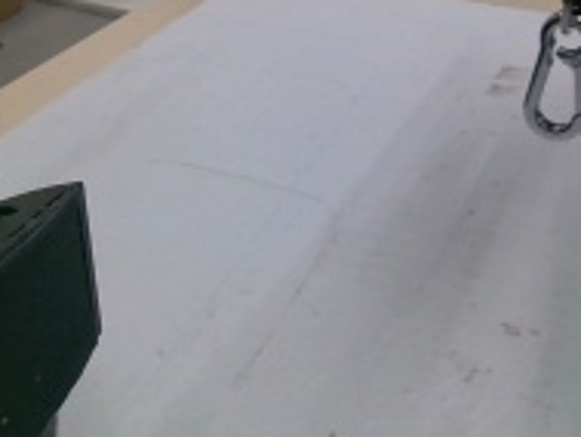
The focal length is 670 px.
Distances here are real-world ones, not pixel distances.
[INFO] direct distance point (490, 35)–point (379, 269): 0.295 m
[INFO] point (149, 96) depth (from camera): 0.482 m
[INFO] point (149, 96) distance from point (308, 416): 0.288 m
[INFO] point (490, 35) distance from viewpoint: 0.537 m
